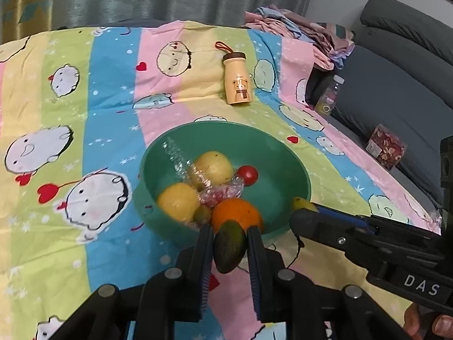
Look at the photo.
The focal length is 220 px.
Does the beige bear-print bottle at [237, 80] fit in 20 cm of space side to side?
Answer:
Yes.
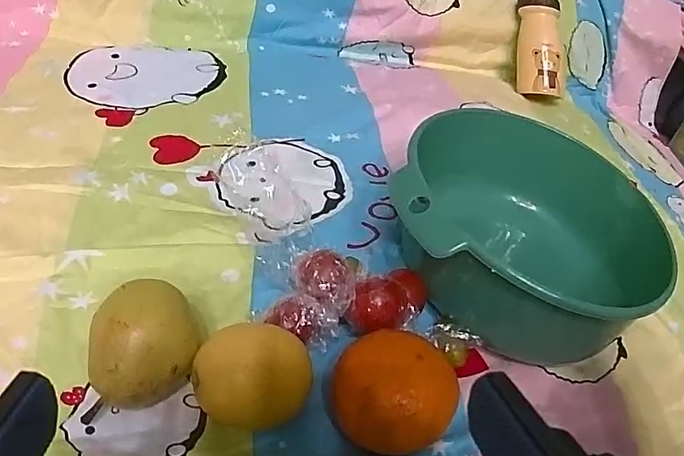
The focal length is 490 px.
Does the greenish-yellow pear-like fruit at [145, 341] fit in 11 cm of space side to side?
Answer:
Yes.
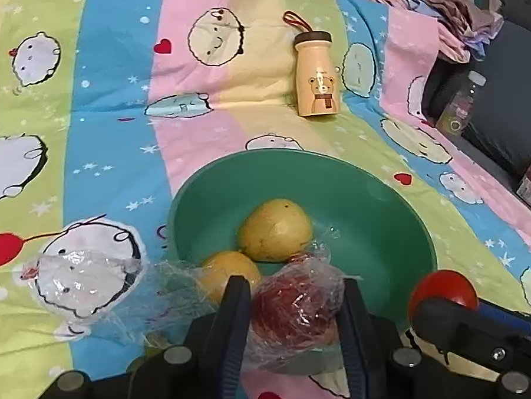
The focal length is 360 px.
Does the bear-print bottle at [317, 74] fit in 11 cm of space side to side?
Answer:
Yes.
